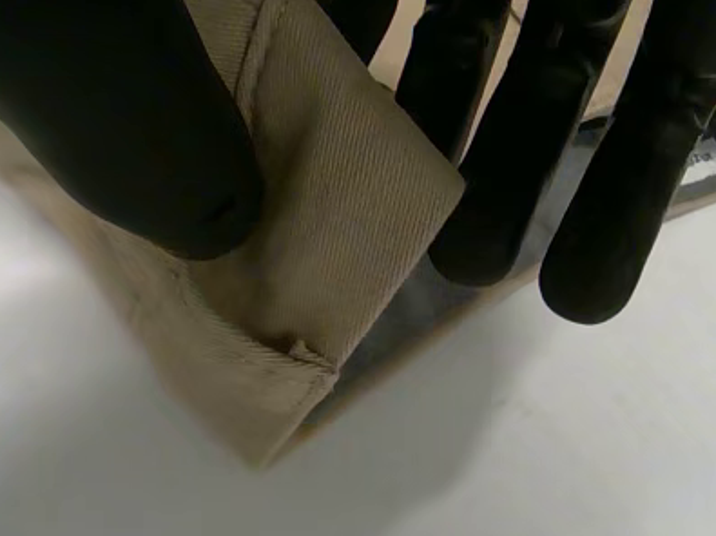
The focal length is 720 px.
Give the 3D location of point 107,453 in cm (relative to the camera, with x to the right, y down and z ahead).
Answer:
(-4.8, 3.6, 13.6)

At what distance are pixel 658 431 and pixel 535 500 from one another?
0.053 metres

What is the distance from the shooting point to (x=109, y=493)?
5.19 inches

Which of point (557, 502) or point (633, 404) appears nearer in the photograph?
point (557, 502)

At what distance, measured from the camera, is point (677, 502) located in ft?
0.608

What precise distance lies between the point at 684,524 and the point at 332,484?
9.9 cm

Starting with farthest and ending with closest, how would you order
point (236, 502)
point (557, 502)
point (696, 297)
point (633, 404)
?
point (696, 297) > point (633, 404) > point (557, 502) > point (236, 502)

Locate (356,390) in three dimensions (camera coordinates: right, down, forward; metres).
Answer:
(0.000, 0.029, 0.167)

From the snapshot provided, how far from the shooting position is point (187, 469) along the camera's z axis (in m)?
0.140

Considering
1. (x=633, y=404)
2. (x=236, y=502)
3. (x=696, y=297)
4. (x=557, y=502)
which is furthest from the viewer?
(x=696, y=297)

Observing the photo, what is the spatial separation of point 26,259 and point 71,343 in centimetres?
2.2

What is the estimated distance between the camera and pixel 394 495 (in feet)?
0.507

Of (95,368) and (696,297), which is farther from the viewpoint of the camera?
(696,297)

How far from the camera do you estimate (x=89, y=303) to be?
15.3 centimetres

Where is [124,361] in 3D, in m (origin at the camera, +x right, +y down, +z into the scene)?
(-0.048, 0.019, 0.148)

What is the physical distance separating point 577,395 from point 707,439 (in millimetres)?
46

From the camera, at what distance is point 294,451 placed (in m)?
0.152

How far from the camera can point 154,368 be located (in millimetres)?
149

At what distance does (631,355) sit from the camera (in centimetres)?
21.2

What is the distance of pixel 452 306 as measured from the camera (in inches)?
7.68

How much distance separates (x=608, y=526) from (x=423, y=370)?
0.196ft

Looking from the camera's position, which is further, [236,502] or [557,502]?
[557,502]

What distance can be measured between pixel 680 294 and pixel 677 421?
0.054 metres
